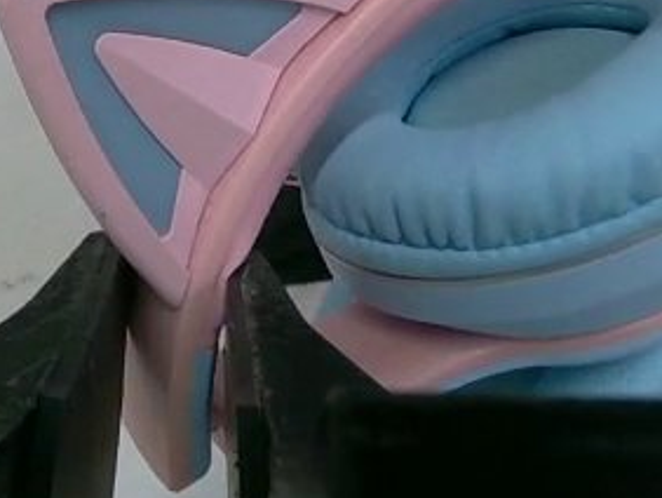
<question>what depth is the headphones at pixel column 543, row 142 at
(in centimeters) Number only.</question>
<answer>14</answer>
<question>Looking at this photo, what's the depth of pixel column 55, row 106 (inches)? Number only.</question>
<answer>4</answer>
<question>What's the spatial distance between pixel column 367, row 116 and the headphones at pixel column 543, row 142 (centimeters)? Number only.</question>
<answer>3</answer>
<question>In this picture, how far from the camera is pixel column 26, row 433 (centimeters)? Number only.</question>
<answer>7</answer>
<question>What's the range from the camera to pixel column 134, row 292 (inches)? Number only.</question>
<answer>5</answer>
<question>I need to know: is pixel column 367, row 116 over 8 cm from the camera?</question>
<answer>Yes.</answer>
